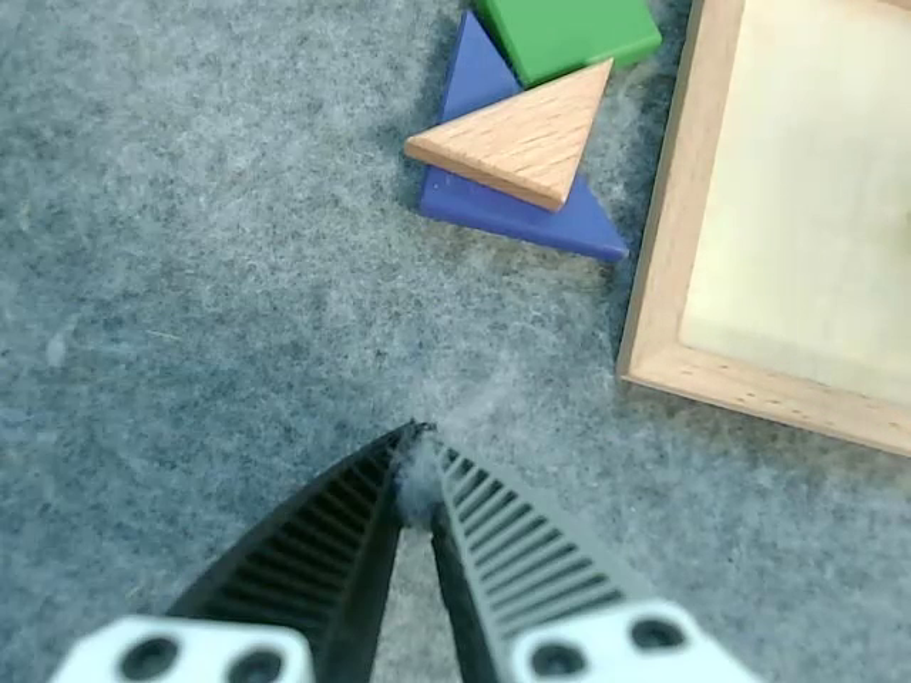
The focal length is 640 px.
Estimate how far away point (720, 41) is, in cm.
14.9
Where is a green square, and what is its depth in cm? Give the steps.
Position in the image: (548, 39)
Edge pixels: (498, 43), (659, 43)
Span in the image = 659 - 498 = 161 px
Physical span: about 3.7 cm
Distance = focal length * physical span / span in the image = 640 * 3.7 / 161 = 14.7 cm
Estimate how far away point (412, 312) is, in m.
0.142
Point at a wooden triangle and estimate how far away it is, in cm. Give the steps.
Position in the image: (520, 145)
Edge pixels: (506, 100), (548, 207)
Span in the image = sqrt((548 - 506)^2 + (207 - 100)^2) = 115 px
Physical span: about 2.4 cm
Distance = focal length * physical span / span in the image = 640 * 2.4 / 115 = 13.4 cm
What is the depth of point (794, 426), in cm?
14.7
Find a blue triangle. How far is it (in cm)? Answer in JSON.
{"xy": [478, 81], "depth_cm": 14.2}
